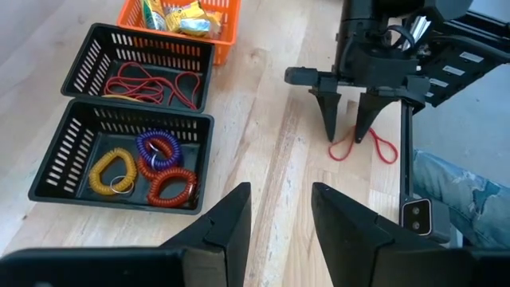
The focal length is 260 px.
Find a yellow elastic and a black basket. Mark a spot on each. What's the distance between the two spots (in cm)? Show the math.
Yellow elastic: at (103, 190), depth ~ 28.2 cm
Black basket: at (101, 124), depth ~ 30.6 cm
Difference in the image plane ~ 7.6 cm
Depth difference = 30.6 - 28.2 = 2.4 cm
Total distance = sqrt(difference in the image plane**2 + depth difference**2) = sqrt(7.6**2 + 2.4**2) = 8.0 cm
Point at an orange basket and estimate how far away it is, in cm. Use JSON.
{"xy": [130, 21], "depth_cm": 34.5}
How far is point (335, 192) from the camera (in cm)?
9.3
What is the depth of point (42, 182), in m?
0.239
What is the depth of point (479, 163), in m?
1.505
